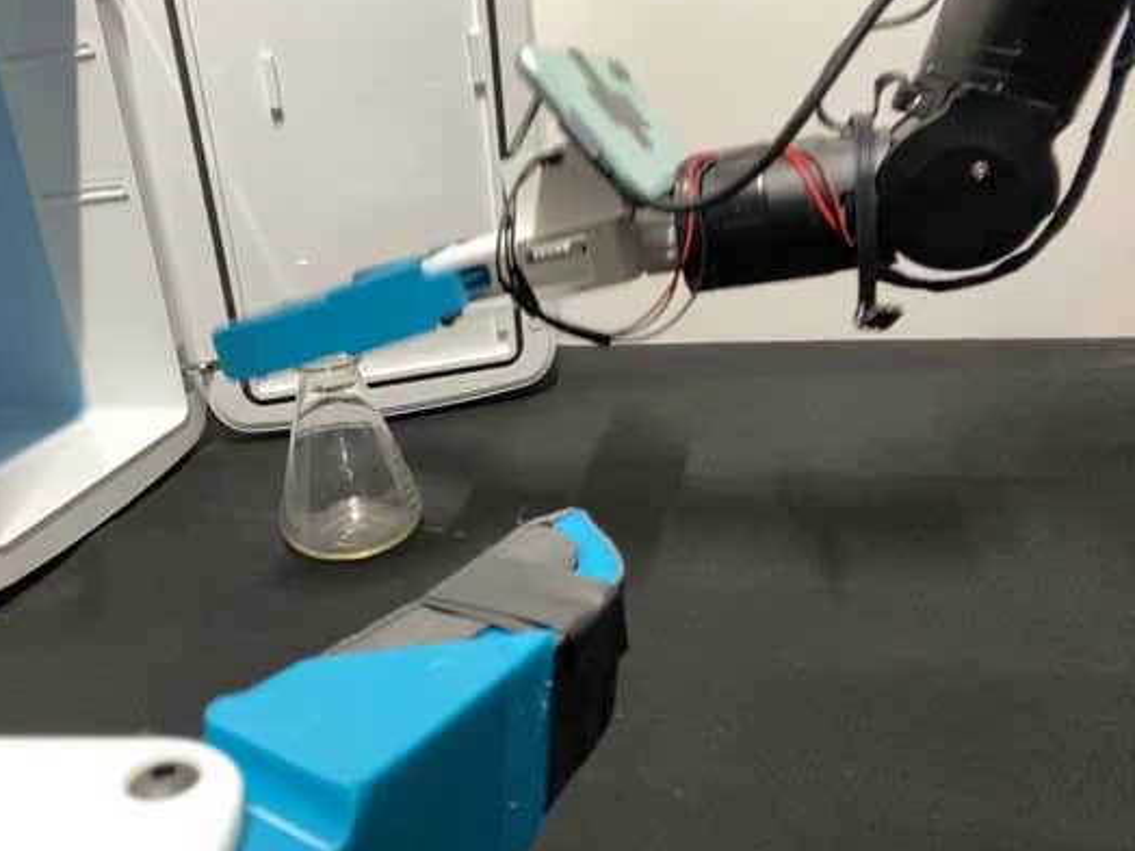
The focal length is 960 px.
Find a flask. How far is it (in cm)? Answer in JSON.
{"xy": [345, 477], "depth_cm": 52.3}
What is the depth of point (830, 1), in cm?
71.4
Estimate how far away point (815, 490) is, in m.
0.540
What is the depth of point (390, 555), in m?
0.523
